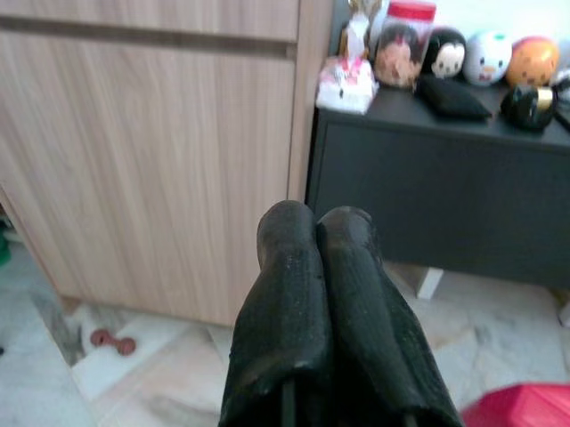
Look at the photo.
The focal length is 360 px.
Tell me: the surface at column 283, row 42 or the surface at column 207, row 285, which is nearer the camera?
I'd say the surface at column 283, row 42.
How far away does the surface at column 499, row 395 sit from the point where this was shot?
Estimated at 16.2 inches.
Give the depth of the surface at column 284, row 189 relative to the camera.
Maybe 22.3 inches.
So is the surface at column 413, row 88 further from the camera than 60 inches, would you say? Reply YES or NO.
NO.
